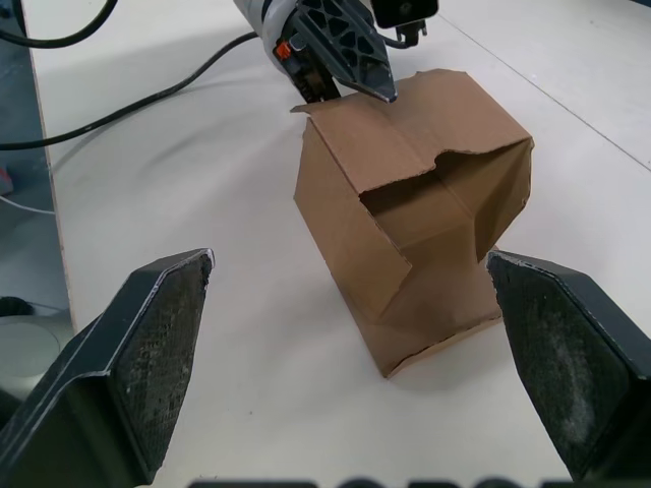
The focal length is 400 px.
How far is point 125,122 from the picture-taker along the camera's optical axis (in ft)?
1.005

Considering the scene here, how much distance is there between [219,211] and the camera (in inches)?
10.47

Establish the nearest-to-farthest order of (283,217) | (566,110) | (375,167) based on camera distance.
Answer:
(375,167)
(283,217)
(566,110)

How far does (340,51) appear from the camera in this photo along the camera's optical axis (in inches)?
7.47

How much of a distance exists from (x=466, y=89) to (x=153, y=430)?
0.743ft

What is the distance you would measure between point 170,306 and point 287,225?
187mm

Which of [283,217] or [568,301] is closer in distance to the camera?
[568,301]

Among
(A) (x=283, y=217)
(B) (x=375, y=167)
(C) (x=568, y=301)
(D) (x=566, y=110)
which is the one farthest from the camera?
(D) (x=566, y=110)

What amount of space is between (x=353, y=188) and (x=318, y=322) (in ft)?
0.274

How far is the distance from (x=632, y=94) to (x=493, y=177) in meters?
0.267

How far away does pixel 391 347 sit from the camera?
0.686 feet

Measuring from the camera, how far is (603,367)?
0.201 ft

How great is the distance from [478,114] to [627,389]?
0.186m

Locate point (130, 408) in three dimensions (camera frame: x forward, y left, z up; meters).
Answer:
(0.061, 0.030, -0.026)

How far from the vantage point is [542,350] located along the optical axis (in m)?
0.077

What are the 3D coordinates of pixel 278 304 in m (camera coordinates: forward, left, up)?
(0.230, 0.027, -0.036)

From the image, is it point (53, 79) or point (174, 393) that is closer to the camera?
point (174, 393)

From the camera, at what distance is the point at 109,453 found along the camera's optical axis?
0.200ft

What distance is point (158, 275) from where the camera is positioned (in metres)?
0.074

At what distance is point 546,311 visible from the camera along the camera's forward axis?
7.6cm

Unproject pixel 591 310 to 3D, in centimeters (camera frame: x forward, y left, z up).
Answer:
(6.6, -4.5, -1.2)

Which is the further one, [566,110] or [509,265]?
[566,110]

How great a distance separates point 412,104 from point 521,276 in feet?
0.499
